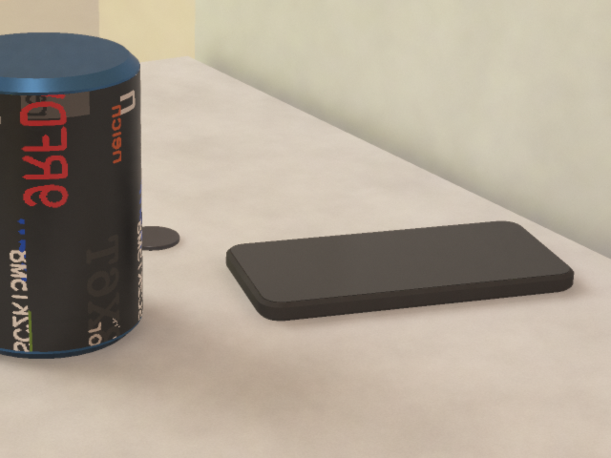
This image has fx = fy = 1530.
direct distance the coin seen at 158,238–the phone seen at 394,270 = 4.5 inches
range the point at 115,262 to the point at 18,53 = 3.4 inches
depth reading for the coin seen at 158,238 = 27.2 inches
greater camera distance (the phone seen at 394,270, the point at 364,67) = The point at 364,67
the point at 553,321 depth from viewpoint = 24.6 inches
spatial distance the point at 364,67 to the point at 5,407 = 14.5 inches
the point at 18,53 distance from lens = 22.4 inches
